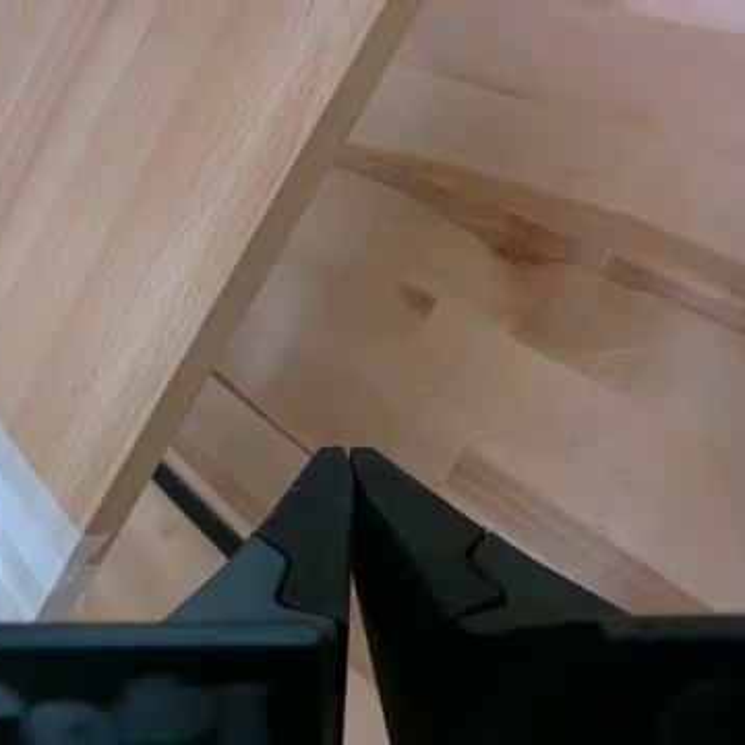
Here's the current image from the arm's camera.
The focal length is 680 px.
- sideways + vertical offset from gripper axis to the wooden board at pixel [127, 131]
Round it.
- 0.06 m left and 0.05 m up
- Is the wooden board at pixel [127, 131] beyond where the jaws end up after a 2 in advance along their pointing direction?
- Yes
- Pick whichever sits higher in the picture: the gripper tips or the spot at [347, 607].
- The gripper tips
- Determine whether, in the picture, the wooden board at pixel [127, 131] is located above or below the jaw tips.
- Above
